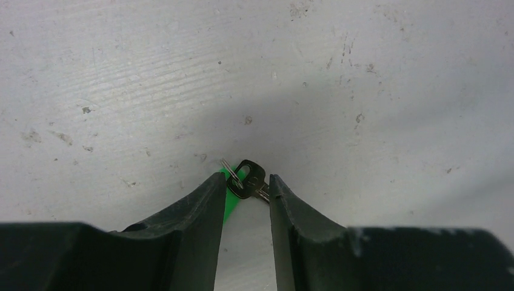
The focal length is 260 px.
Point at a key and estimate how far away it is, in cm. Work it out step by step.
Location: (256, 188)
Edge pixels: (247, 198), (253, 162)
Apparent span = √((253 - 247)² + (198 - 162)²) = 36 px
Real span ≈ 2.4 cm
Distance = focal length × real span / apparent span = 260 × 2.4 / 36 = 17.3 cm
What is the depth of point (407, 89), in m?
0.184
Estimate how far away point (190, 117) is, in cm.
16.0
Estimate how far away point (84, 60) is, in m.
0.145
